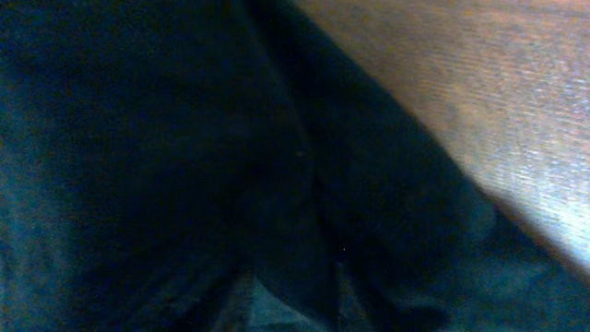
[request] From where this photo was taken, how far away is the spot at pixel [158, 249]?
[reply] 121 millimeters.
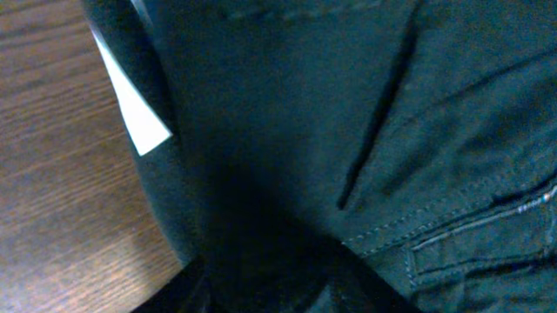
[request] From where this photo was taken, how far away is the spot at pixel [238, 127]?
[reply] 99 millimeters.
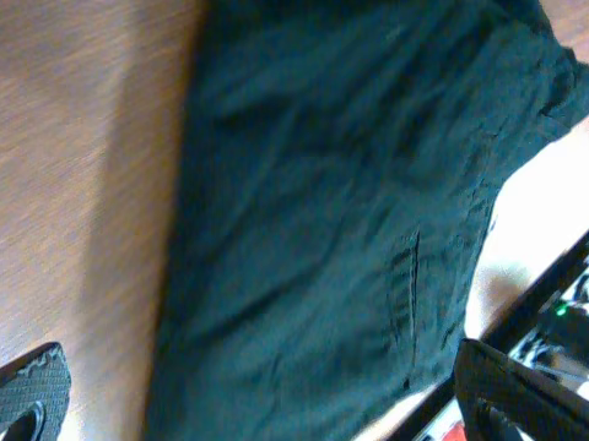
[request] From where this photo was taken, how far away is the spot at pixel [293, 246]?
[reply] 199 millimeters.
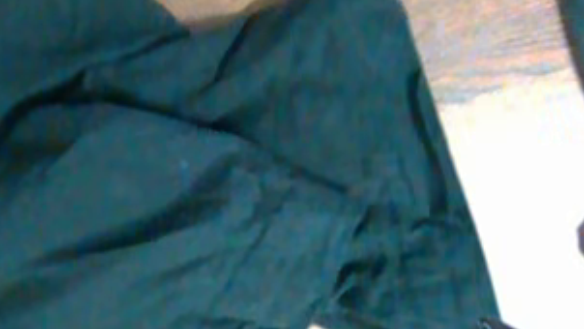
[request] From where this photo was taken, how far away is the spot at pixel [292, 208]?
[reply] 384 millimeters.
